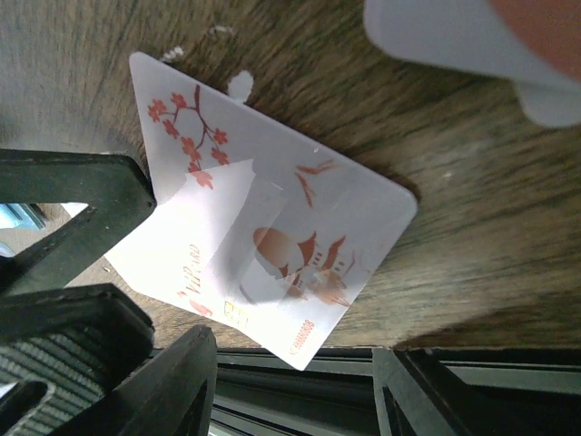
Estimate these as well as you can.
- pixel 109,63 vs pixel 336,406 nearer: Pixel 109,63
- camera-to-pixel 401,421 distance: 3.1 inches
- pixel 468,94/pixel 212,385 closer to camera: Pixel 468,94
